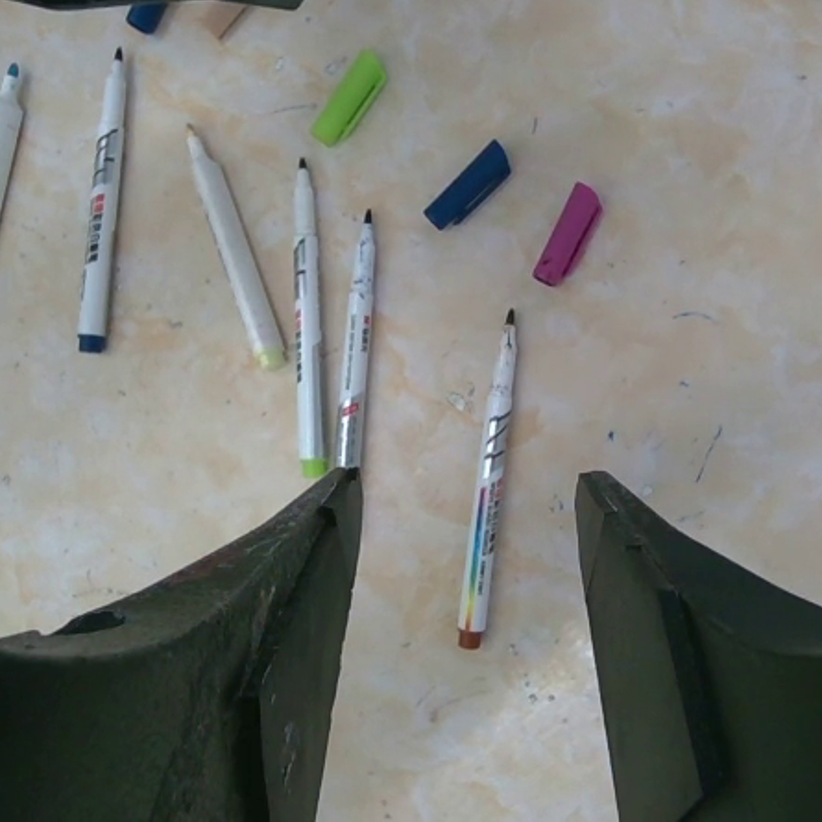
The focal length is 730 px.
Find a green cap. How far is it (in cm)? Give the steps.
Pixel: (350, 96)
Endpoints: (324, 142), (379, 57)
Size in the image = √((379 − 324)² + (142 − 57)²) = 101 px
Real size ≈ 4.2 cm
Depth = focal length × real size ÷ size in the image = 730 × 4.2 ÷ 101 = 30.4 cm
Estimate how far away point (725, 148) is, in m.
0.296
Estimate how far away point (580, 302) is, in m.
0.296
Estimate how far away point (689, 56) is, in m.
0.299
